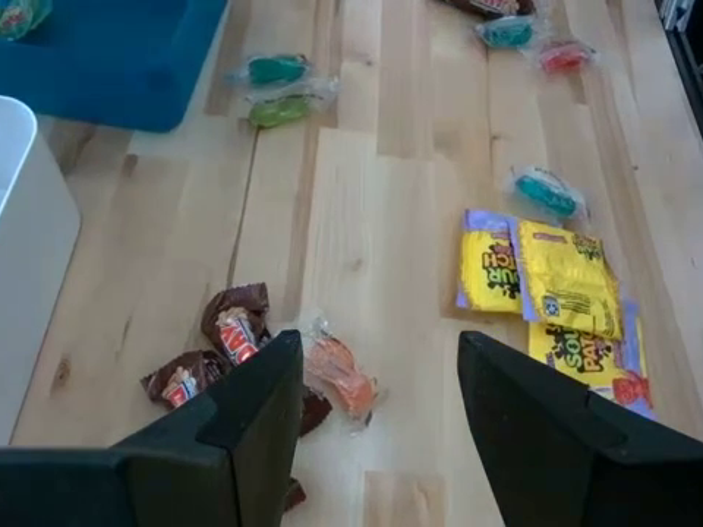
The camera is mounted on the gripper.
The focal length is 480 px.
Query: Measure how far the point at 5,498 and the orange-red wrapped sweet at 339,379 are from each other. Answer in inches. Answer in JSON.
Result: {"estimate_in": 9.2}
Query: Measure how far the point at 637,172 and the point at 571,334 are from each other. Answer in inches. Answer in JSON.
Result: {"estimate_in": 6.6}
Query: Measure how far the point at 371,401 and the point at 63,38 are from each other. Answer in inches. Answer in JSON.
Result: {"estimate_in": 14.1}
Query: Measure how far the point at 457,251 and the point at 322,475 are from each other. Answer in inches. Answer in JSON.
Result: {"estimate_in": 6.5}
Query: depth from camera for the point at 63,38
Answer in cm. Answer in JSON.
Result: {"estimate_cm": 36.0}
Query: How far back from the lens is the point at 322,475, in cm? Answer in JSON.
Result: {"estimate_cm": 25.1}
